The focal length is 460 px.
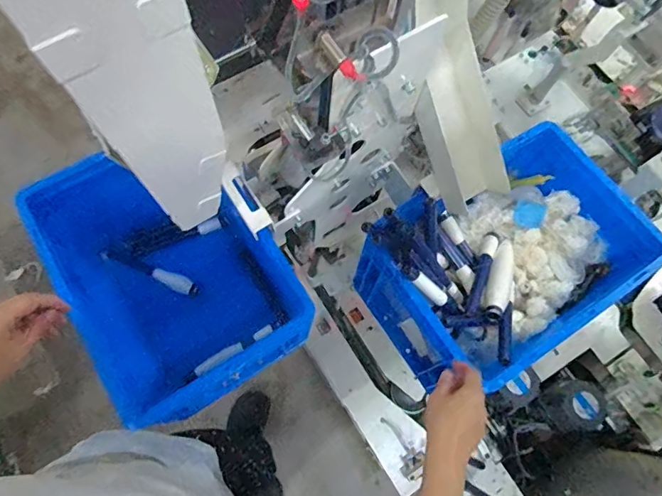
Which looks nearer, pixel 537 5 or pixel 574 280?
pixel 574 280

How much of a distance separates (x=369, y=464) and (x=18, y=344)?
1.05 m

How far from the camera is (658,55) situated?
132.3 cm

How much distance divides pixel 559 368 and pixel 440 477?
0.92m

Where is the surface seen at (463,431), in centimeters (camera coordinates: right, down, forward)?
(13.9, 19.4, 48.7)

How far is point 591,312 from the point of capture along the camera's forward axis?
692 millimetres

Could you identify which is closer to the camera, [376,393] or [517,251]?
[517,251]

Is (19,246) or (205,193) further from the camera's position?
(19,246)

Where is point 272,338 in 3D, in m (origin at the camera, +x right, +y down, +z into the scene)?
(-0.112, 0.174, 0.881)

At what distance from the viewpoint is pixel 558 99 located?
1071mm

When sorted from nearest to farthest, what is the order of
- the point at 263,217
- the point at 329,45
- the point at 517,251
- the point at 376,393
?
the point at 329,45, the point at 263,217, the point at 517,251, the point at 376,393

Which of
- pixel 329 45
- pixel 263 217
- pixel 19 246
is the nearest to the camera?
pixel 329 45

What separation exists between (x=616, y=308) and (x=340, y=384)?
79.3 centimetres

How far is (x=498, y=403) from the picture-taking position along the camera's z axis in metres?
1.10

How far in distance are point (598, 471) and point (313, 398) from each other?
0.73 meters

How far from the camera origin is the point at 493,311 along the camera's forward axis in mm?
716

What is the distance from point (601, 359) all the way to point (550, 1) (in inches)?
41.55

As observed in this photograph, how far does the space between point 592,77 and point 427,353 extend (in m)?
1.21

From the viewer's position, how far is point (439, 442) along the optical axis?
0.49m

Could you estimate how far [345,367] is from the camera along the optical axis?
1212 mm

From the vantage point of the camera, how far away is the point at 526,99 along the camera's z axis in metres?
1.08

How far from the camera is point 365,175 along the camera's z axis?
786mm

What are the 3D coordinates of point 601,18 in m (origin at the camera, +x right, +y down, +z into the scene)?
(0.834, -0.708, 1.435)
